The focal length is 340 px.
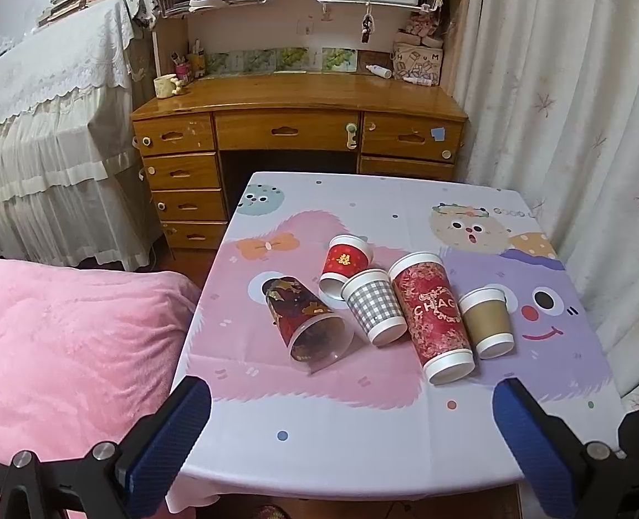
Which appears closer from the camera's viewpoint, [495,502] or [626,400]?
[626,400]

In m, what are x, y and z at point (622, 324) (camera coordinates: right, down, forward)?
(0.497, 0.101, 0.388)

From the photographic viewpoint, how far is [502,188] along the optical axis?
82.9 cm

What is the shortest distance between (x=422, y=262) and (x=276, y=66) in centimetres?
135.1

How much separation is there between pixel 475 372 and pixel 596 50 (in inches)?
25.55

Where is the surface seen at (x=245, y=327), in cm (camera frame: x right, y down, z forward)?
(-10.9, 9.8, 48.3)

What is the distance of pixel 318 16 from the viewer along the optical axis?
1.251 meters

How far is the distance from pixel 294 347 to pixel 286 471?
157mm

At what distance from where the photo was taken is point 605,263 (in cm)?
46.3

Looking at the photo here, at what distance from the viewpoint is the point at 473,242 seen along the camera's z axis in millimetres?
630

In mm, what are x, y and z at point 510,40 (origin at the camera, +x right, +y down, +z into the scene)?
(514, -635, 701)

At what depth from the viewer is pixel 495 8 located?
759 millimetres

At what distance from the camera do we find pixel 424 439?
35.8cm

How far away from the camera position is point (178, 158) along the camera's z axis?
44.57 inches

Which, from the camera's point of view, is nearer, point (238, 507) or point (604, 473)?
point (604, 473)

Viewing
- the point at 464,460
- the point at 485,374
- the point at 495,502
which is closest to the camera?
the point at 464,460

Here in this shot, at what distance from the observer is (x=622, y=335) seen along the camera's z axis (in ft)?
1.271

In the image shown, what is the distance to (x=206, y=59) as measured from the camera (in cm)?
136.1

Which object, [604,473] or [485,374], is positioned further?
[485,374]

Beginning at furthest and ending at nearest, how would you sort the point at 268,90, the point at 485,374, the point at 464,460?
the point at 268,90, the point at 485,374, the point at 464,460

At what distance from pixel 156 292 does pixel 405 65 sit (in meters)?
1.304

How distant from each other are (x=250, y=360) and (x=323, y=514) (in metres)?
0.722

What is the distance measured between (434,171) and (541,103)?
530mm
